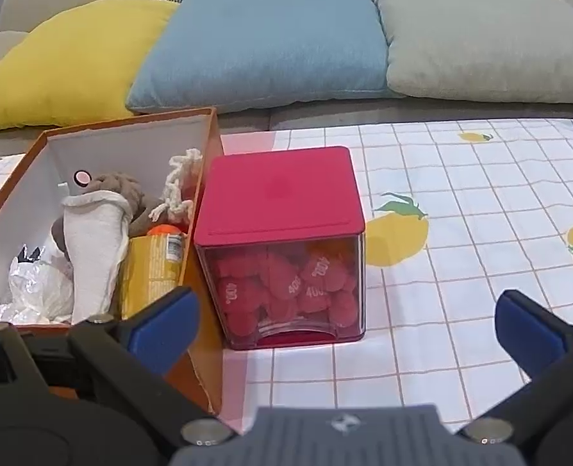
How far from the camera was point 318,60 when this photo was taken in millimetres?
680

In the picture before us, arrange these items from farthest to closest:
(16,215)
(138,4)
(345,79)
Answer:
(138,4) → (345,79) → (16,215)

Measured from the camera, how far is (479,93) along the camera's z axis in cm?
64.3

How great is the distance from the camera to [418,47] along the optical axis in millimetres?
659

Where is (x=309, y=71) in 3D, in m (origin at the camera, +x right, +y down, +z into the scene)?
(0.032, -0.238, 0.681)

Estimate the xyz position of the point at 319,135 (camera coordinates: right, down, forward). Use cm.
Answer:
(4.5, -13.4, 65.2)

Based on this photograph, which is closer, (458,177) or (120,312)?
(120,312)

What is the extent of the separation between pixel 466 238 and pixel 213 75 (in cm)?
44.3

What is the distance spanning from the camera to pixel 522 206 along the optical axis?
1.601 feet

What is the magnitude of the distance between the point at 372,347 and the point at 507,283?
143mm

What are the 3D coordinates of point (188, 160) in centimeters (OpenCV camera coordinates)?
(-10.0, -7.1, 47.3)

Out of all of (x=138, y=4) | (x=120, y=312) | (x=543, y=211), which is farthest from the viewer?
(x=138, y=4)

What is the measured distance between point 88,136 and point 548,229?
0.514m

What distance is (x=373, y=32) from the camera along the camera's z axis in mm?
729

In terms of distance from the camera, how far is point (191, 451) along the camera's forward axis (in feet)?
0.185

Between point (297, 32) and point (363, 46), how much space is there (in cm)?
11.1

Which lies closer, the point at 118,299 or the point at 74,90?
the point at 118,299

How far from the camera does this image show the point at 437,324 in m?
0.385

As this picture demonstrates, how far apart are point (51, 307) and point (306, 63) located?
49.3 centimetres

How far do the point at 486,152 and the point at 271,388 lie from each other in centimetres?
41.2

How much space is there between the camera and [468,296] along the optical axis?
404 millimetres

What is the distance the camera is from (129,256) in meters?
0.357

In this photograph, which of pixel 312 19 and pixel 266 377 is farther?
pixel 312 19
